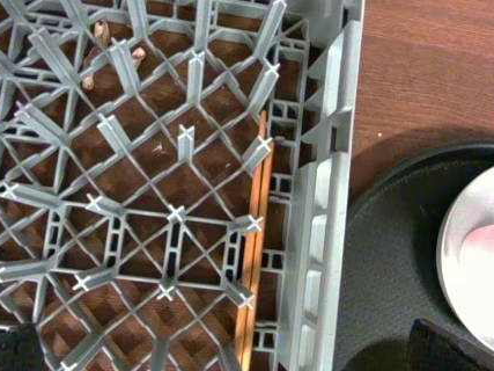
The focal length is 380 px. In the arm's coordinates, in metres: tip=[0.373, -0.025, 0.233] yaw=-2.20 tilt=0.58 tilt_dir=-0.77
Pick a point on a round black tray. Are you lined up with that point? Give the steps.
Round black tray: at (391, 296)
Spot straight below the gripper: (198, 279)
Error right in the image ≈ 0.180 m
Error up in the image ≈ -0.015 m
Image right, in the arm's axes = (cos(yaw), sin(yaw)) = (cos(-2.20), sin(-2.20)) = (-0.589, -0.808)
Image up, in the arm's axes = (-sin(yaw), cos(yaw)) = (0.808, -0.589)
Move = error right * image right + error up * image up = 0.180 * (-0.589, -0.808) + (-0.015) * (0.808, -0.589) = (-0.118, -0.137) m
New position = tip + move = (0.373, -0.025) + (-0.118, -0.137) = (0.255, -0.162) m
Length of the move = sqrt((-0.118)^2 + (-0.137)^2) = 0.181 m
Lined up (within 0.02 m)? 0.181 >= 0.02, so no
